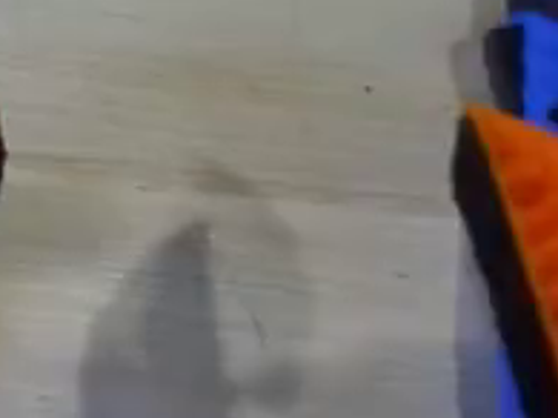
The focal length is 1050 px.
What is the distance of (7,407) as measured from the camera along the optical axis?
34.8 centimetres

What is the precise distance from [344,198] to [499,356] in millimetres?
72

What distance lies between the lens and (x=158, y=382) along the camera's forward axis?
35.1cm

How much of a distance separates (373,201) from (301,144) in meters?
0.031

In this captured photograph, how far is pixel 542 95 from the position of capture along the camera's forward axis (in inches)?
13.17

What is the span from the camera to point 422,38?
0.374 meters

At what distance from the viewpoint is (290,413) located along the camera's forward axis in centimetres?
35.0

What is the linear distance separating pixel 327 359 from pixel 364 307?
21 millimetres

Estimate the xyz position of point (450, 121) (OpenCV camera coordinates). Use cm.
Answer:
(5.9, -3.1, 36.9)

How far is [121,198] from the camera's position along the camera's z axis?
0.362m

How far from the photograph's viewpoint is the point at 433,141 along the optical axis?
367 millimetres

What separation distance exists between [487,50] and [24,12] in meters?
0.165

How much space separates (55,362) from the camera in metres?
0.351

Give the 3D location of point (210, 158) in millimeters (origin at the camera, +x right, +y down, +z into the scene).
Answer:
(-24, -18, 365)

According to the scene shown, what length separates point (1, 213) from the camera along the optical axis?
0.361 metres

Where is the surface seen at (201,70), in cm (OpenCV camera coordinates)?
(-2.8, -5.0, 37.1)
